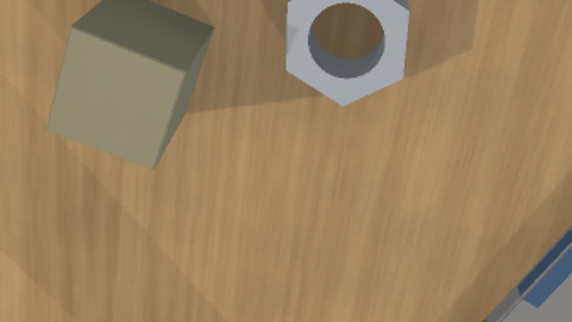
For this image, determine the depth of the spot at (x=16, y=282). A rough figure will do.

The distance between the lens and the spot at (x=16, y=282) is 338 mm.

For this image, determine the depth of the block at (x=127, y=77). A rough figure will do.

The distance between the lens and the block at (x=127, y=77) is 242 mm.

For this image, determine the depth of the nut at (x=341, y=70). A rough figure will do.

The distance between the lens and the nut at (x=341, y=70) is 270 mm.

For this image, determine the depth of the spot at (x=313, y=34). A rough figure will do.

The distance between the lens and the spot at (x=313, y=34) is 278 mm.

For this image, determine the depth of the spot at (x=185, y=68). A rough figure will do.

The distance between the lens and the spot at (x=185, y=68) is 242 mm.

For this image, determine the depth of the spot at (x=364, y=207). A rough figure will do.

The distance between the lens and the spot at (x=364, y=207) is 307 mm.

Depth reading at the spot at (x=34, y=105)? A rough figure will do.

Looking through the camera, the spot at (x=34, y=105) is about 303 mm away.

i need the depth for the spot at (x=315, y=309)
A rough figure will do.

In camera coordinates, the spot at (x=315, y=309) has a depth of 329 mm.

